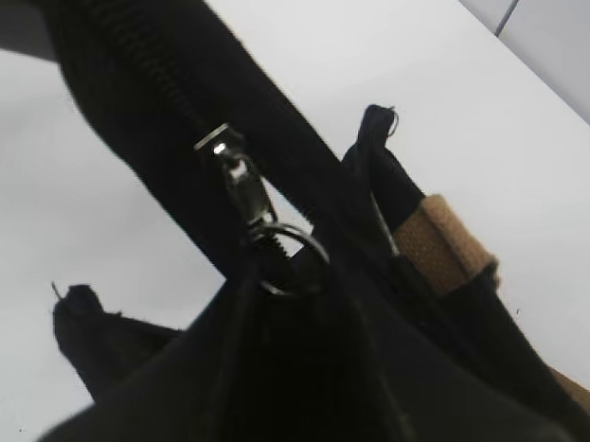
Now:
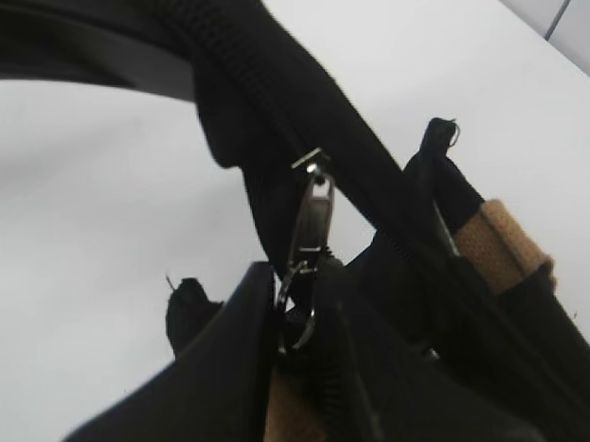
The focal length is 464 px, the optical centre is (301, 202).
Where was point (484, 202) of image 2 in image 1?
[425, 197]
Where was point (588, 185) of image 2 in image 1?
[532, 182]
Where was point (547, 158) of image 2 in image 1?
[494, 155]
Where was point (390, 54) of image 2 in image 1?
[342, 43]
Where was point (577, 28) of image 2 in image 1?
[526, 26]
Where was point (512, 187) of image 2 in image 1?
[459, 183]
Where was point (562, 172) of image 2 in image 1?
[507, 169]
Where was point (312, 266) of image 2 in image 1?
moved
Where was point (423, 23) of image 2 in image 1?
[376, 13]
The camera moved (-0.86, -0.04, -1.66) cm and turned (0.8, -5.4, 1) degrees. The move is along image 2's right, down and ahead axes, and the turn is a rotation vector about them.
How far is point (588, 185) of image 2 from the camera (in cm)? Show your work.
In image 1: (532, 182)
Lens distortion: small
Without the rotation = (532, 182) rotated by (-0.8, 5.4, -1) degrees = (589, 183)
Shift in y = 183 − 185 = -2 px, too small to triangulate
Depth by eye ≈ 33.7 cm
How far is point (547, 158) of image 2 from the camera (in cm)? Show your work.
In image 1: (494, 155)
Lens distortion: small
Without the rotation = (494, 155) rotated by (-0.8, 5.4, -1) degrees = (546, 156)
Shift in y = 156 − 158 = -2 px, too small to triangulate
Depth by eye ≈ 35.0 cm
